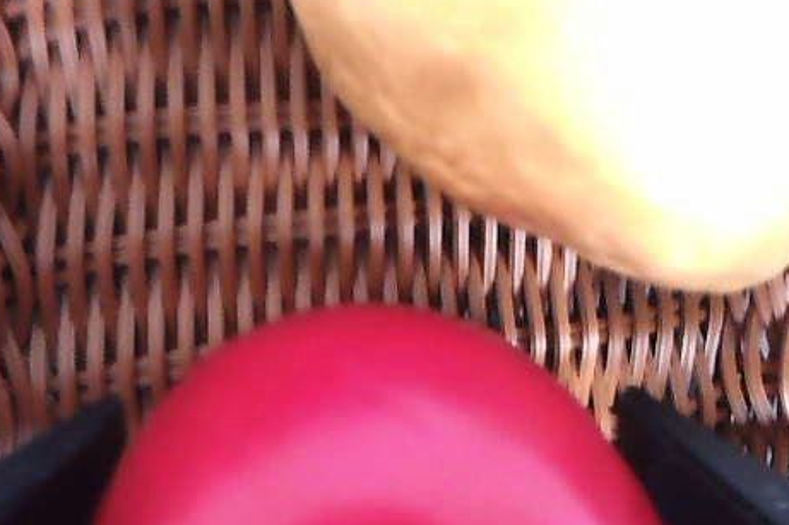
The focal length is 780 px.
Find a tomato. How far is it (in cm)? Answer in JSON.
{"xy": [363, 469], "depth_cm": 7.7}
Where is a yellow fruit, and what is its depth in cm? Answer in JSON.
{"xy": [625, 29], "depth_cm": 9.0}
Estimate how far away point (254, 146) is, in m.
0.15
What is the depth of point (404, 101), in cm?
9.6
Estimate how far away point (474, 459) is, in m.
0.08
